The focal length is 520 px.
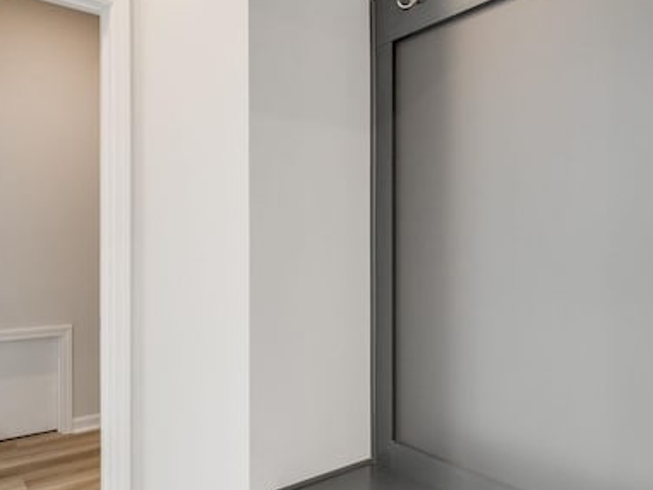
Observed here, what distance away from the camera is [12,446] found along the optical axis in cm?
309

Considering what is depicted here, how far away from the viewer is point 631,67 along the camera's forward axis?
1.07 m

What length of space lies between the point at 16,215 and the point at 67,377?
1127 mm

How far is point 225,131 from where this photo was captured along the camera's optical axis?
1.38 m

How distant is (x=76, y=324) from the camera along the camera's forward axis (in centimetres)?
343

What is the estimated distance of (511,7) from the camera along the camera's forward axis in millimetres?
1249

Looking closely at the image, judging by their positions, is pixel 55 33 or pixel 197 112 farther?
pixel 55 33

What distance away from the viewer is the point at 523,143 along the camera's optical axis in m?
1.24

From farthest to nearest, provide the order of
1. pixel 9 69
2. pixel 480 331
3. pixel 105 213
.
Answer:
pixel 9 69
pixel 105 213
pixel 480 331

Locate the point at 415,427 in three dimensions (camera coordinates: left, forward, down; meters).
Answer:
(-0.24, 1.47, 0.50)

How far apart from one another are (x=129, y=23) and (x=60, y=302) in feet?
7.29

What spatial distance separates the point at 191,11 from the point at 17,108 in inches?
88.7

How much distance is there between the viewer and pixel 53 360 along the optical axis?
335 cm

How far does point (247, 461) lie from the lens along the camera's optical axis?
4.27 feet

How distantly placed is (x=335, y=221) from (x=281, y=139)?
0.28 metres

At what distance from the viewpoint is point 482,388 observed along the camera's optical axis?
1323 mm

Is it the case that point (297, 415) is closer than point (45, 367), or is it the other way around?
point (297, 415)

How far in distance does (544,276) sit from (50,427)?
3.36 metres

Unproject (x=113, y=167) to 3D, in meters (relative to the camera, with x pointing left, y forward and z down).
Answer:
(0.78, 1.83, -0.28)

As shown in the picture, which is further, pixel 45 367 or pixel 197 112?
pixel 45 367

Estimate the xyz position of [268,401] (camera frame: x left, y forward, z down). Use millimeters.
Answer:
(153, 1325, 399)

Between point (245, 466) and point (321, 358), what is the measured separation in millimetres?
339

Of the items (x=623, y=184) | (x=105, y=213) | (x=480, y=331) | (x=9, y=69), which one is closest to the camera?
(x=623, y=184)
